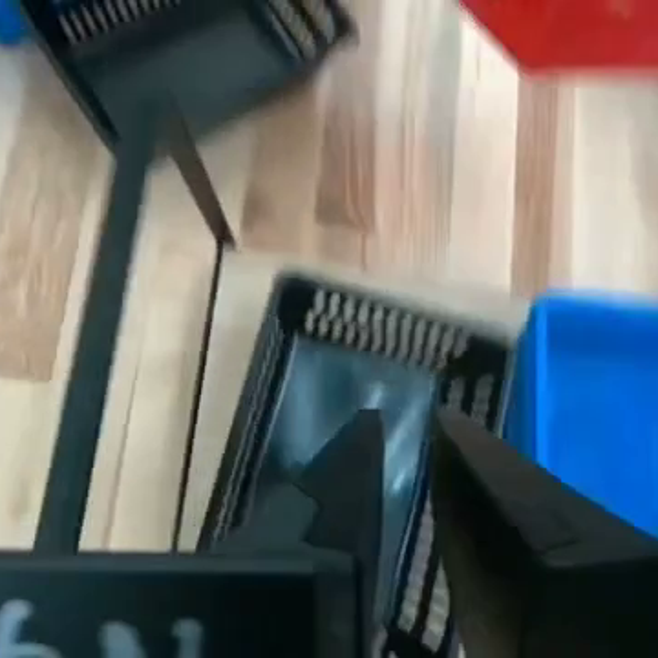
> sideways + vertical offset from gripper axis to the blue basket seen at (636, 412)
Move 5.9 in right and 4.0 in down.
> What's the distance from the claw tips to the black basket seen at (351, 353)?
7.6 in in a straight line.
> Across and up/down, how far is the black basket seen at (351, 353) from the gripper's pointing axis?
Move 0.3 in left and 2.4 in down.
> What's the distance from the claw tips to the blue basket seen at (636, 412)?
10.5 in in a straight line.
